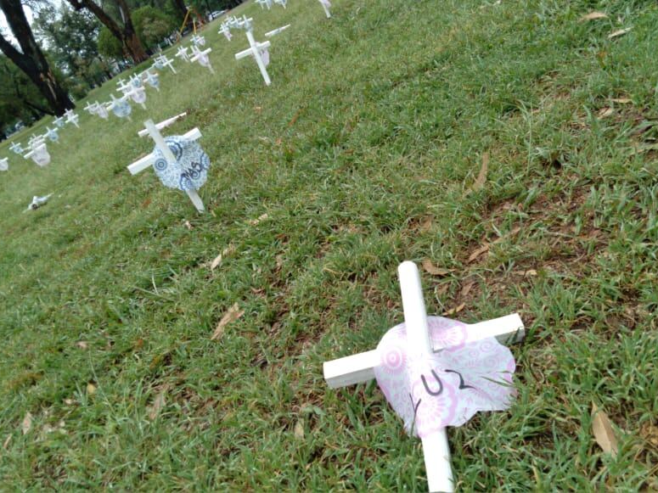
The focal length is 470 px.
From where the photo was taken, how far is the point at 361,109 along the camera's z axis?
3.69 metres

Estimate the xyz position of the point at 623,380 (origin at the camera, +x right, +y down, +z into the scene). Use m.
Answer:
(0.85, 0.39, 1.31)

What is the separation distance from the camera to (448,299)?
1906 mm

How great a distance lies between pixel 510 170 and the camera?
2.27 m

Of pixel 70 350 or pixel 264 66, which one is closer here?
pixel 70 350

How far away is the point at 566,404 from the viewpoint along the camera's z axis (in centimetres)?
135

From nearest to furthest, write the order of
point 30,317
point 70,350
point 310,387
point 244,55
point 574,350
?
point 574,350 < point 310,387 < point 70,350 < point 30,317 < point 244,55

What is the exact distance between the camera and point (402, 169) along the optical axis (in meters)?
2.80

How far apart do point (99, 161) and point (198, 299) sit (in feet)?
19.7

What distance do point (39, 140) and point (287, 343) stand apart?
41.9 ft

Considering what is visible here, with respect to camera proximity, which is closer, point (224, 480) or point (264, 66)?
point (224, 480)

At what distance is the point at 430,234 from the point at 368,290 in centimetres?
41

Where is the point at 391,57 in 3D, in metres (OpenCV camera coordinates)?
(0.61, -1.84, 4.53)

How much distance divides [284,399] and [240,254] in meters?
1.16

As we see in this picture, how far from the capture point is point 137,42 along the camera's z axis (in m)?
22.6

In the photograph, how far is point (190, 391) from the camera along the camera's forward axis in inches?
82.5

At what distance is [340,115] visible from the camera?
3.81 m

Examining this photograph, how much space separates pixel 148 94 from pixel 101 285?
1080 centimetres

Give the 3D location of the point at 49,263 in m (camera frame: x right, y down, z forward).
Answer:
(-2.42, 0.15, 4.25)

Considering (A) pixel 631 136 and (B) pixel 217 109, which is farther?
(B) pixel 217 109

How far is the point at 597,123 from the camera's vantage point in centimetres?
224

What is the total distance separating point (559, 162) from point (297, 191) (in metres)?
1.61

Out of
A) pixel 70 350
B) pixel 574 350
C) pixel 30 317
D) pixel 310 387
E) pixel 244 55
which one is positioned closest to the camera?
pixel 574 350
